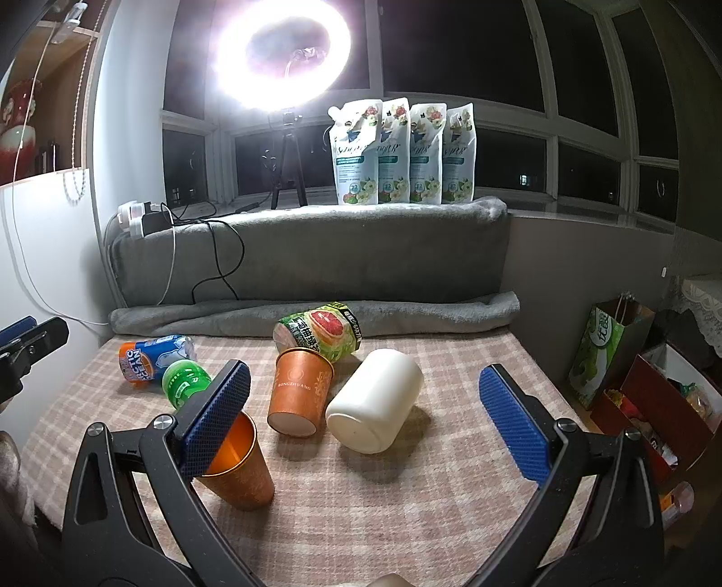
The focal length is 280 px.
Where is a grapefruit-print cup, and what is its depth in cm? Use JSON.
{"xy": [322, 331], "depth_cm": 34.3}
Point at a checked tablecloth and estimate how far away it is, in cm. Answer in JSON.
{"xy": [405, 505], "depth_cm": 18.4}
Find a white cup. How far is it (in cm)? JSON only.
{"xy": [377, 402], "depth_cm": 23.2}
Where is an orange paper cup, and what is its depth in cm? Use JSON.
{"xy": [301, 389], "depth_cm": 26.4}
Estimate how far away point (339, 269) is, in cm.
46.4
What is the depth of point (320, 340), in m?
0.335
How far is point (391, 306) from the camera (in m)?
0.440
